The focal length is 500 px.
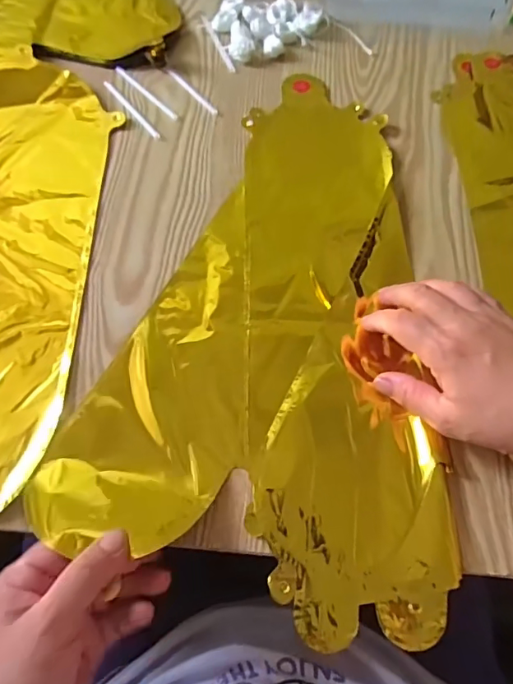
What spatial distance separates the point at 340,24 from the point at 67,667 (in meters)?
0.574

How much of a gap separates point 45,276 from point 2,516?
0.173 metres

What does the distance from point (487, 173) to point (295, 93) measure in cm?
18.8

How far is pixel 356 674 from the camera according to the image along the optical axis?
0.358m

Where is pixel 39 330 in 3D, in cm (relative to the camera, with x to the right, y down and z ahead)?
(-15.7, -0.8, 35.9)

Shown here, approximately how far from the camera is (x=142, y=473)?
0.319m

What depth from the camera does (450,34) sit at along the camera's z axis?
509mm

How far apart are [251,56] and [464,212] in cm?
24.8

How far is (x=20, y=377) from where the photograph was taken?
34.2 cm

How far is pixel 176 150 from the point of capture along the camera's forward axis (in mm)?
434

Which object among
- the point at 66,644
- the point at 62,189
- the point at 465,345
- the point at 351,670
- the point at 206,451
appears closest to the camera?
the point at 66,644

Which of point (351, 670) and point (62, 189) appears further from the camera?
point (62, 189)

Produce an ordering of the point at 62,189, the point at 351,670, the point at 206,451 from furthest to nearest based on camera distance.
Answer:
the point at 62,189 → the point at 351,670 → the point at 206,451

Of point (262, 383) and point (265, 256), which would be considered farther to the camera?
point (265, 256)

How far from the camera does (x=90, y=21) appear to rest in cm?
48.2

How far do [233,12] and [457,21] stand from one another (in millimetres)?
233

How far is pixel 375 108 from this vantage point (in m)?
0.463

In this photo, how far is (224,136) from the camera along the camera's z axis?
43.9 cm

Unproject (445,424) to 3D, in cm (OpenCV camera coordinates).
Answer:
(11.7, 5.1, 30.8)

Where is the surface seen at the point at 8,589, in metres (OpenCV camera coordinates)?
(-0.126, 0.126, 0.252)

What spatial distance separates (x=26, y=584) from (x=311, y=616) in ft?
0.523

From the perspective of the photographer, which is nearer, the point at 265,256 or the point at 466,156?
the point at 265,256

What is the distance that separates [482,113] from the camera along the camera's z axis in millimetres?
466
